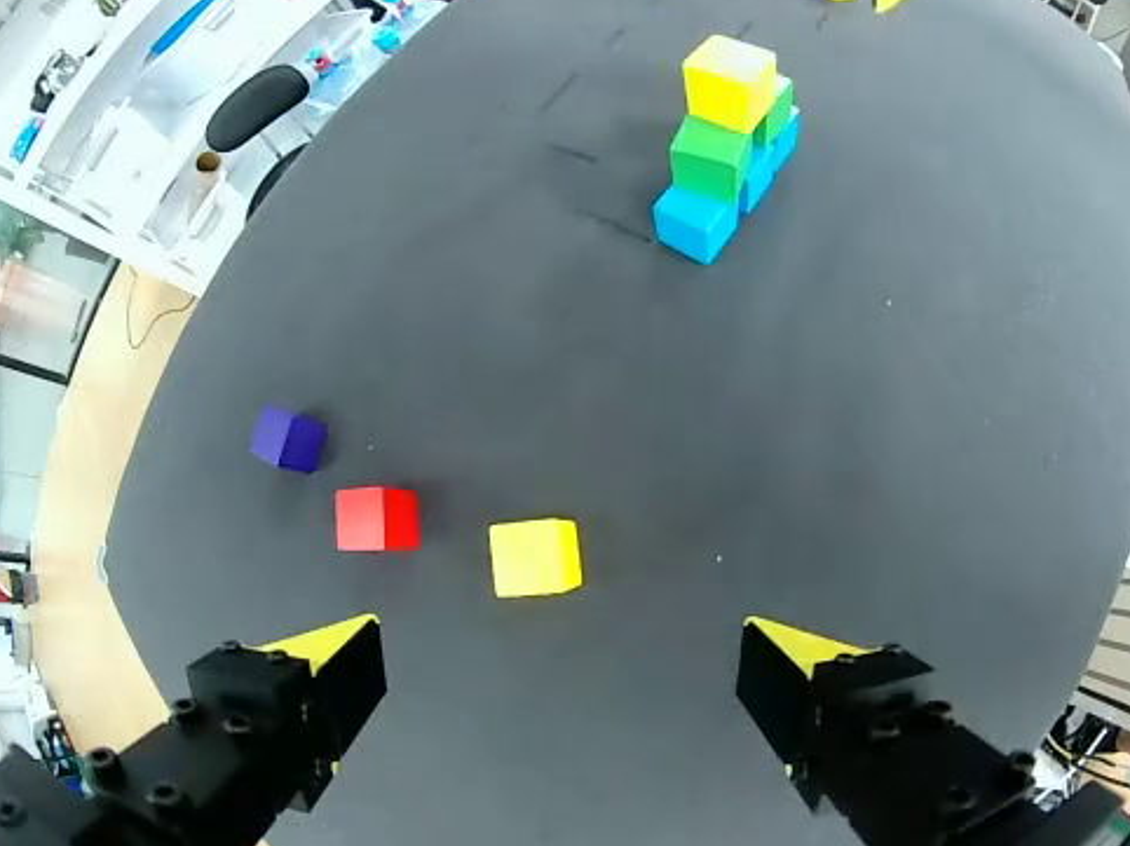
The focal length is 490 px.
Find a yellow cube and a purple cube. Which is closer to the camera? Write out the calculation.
Yellow cube: pixel (538, 551), depth ≈ 19.3 cm
Purple cube: pixel (287, 439), depth ≈ 24.5 cm
Compare the depths: 19.3 < 24.5
Answer: yellow cube
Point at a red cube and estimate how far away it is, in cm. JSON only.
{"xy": [376, 516], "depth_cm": 21.8}
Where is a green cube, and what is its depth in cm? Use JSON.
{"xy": [709, 153], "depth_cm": 17.4}
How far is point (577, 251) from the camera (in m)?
0.25
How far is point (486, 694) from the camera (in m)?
0.22
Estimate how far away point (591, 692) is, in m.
0.20
